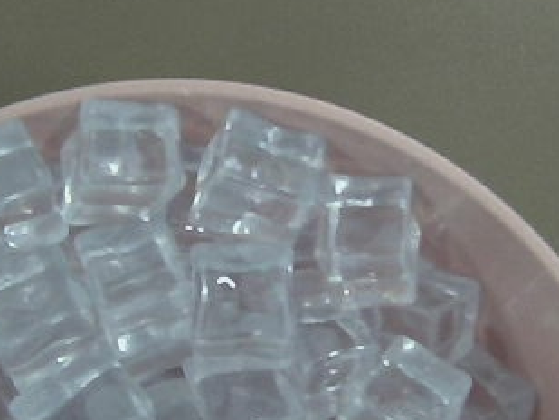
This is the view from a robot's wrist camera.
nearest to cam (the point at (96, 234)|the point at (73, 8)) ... the point at (96, 234)
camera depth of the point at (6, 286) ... 18.5 centimetres
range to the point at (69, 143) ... 18.6 centimetres
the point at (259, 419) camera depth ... 19.7 centimetres
